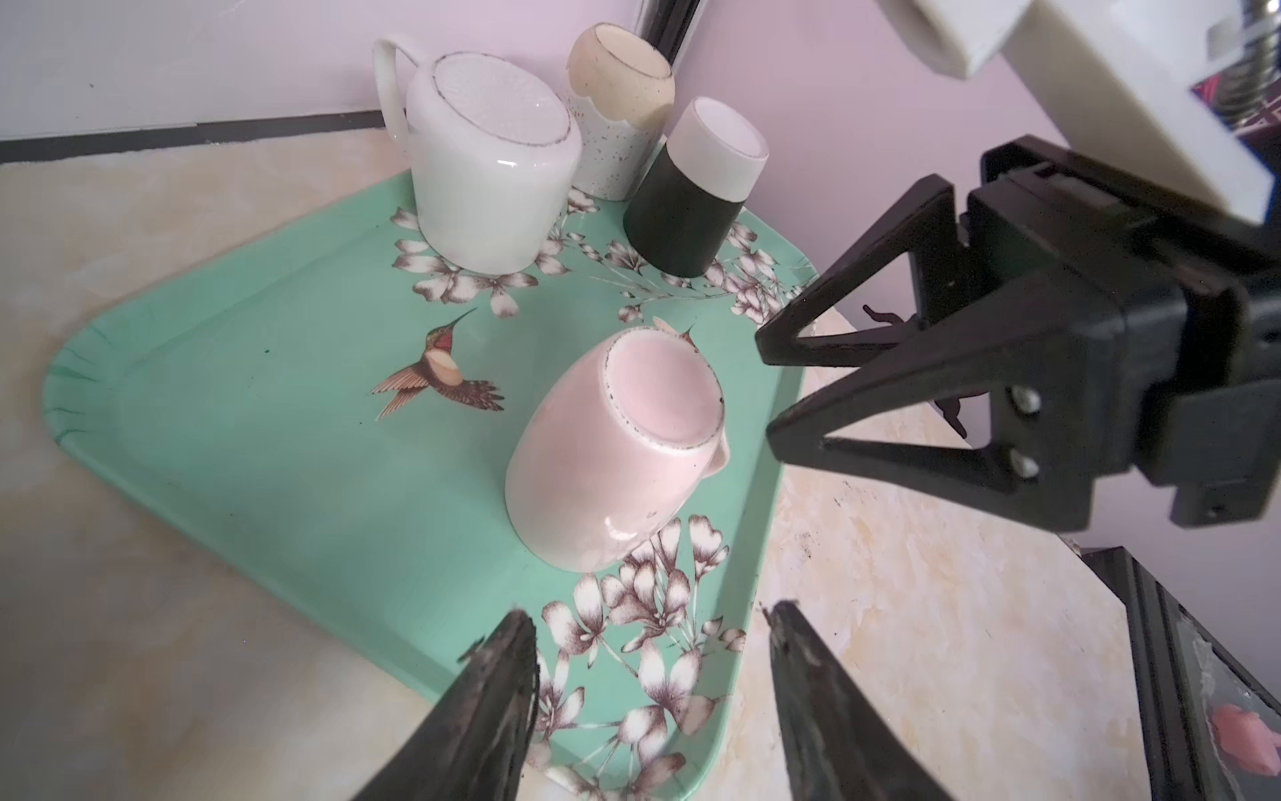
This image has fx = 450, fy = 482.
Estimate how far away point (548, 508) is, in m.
0.19
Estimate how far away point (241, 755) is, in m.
0.15
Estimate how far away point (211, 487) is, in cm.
17.9
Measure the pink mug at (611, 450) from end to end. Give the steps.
Actual size ≈ 11.8 cm
Edge pixels: (522, 539), (705, 359)
Size in pixels = √((705 − 522)² + (539 − 359)²) = 257 px
